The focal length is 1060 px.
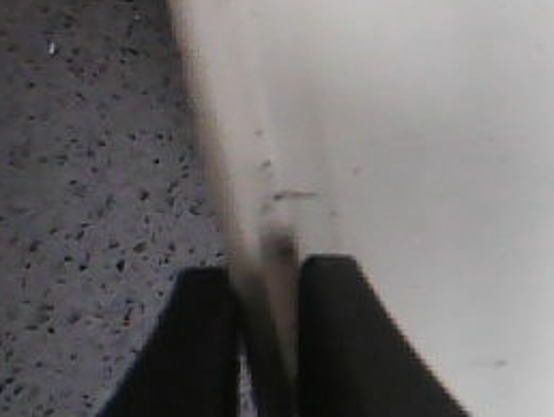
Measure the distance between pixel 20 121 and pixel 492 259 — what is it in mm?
144

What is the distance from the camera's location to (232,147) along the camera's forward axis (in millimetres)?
148

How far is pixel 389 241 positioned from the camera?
0.445 ft

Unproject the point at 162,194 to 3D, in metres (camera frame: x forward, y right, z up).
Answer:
(0.255, -0.028, 0.003)

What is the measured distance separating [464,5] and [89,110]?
0.141m

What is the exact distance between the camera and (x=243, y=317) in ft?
0.409

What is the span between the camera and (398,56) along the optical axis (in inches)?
5.08

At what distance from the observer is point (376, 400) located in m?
0.089

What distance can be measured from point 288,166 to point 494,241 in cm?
2.8

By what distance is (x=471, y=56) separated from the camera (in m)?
0.130

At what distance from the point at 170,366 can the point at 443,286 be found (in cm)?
5.4

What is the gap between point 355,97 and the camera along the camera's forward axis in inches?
5.12

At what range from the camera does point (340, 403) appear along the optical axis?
90 millimetres

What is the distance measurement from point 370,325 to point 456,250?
0.125 ft

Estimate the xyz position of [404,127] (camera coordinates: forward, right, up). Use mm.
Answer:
(131, 16, 10)

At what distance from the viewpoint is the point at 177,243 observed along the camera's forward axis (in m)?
0.256

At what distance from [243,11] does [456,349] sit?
5.1cm

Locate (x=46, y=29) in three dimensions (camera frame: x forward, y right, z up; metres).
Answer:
(0.249, -0.055, 0.042)
